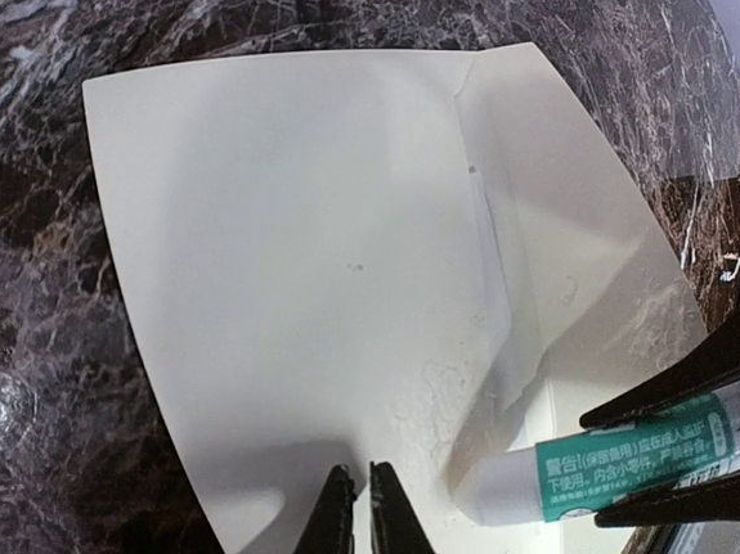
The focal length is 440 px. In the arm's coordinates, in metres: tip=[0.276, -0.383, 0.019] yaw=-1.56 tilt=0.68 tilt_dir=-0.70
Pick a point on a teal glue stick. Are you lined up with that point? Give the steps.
Teal glue stick: at (718, 432)
Where the gripper would land if lowered straight down: (351, 473)
Error right in the picture ≈ 0.065 m
Error up in the picture ≈ 0.007 m
Picture right, in the arm's axes = (cos(yaw), sin(yaw)) = (cos(-1.56), sin(-1.56)) = (0.011, -1.000)
Picture up, in the arm's axes = (-sin(yaw), cos(yaw)) = (1.000, 0.011)
Move = error right * picture right + error up * picture up = 0.065 * (0.011, -1.000) + 0.007 * (1.000, 0.011) = (0.008, -0.065) m
New position = tip + move = (0.276, -0.383) + (0.008, -0.065) = (0.284, -0.448) m
Distance to move = sqrt(0.008^2 + (-0.065)^2) = 0.065 m
Lined up (within 0.02 m)? 0.065 >= 0.02, so no
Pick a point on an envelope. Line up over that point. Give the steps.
Envelope: at (395, 257)
Where the gripper would land if lowered straight down: (351, 473)
Error right in the picture ≈ 0.013 m
Error up in the picture ≈ 0.052 m
Picture right, in the arm's axes = (cos(yaw), sin(yaw)) = (cos(-1.56), sin(-1.56)) = (0.011, -1.000)
Picture up, in the arm's axes = (-sin(yaw), cos(yaw)) = (1.000, 0.011)
Move = error right * picture right + error up * picture up = 0.013 * (0.011, -1.000) + 0.052 * (1.000, 0.011) = (0.052, -0.012) m
New position = tip + move = (0.276, -0.383) + (0.052, -0.012) = (0.328, -0.395) m
Distance to move = sqrt(0.052^2 + (-0.012)^2) = 0.053 m
Lined up before the move (within 0.02 m)? 0.053 >= 0.02, so no
